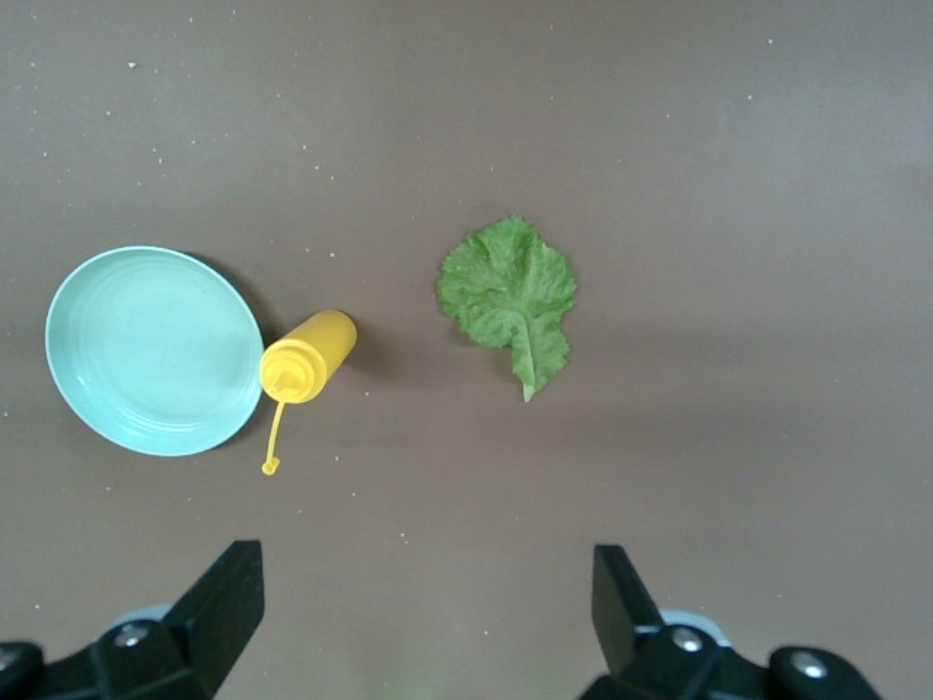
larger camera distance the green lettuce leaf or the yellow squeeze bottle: the green lettuce leaf
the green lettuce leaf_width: 14.4 cm
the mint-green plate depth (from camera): 52.9 cm
